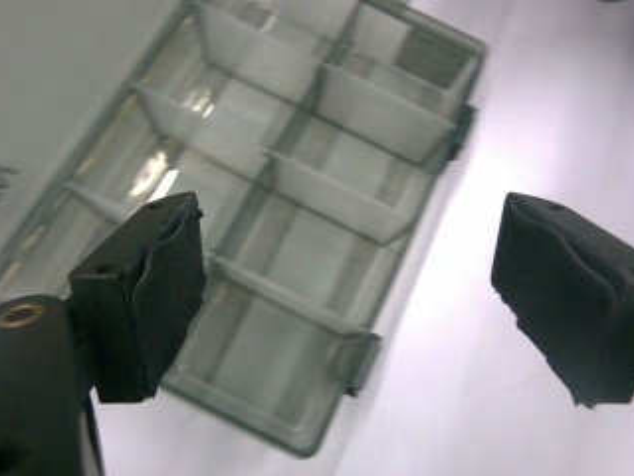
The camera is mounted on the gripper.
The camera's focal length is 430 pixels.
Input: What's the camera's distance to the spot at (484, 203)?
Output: 229 mm
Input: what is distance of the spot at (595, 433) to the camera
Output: 205 mm
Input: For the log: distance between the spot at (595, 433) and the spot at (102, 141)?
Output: 262 mm
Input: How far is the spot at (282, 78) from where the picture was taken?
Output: 211 mm
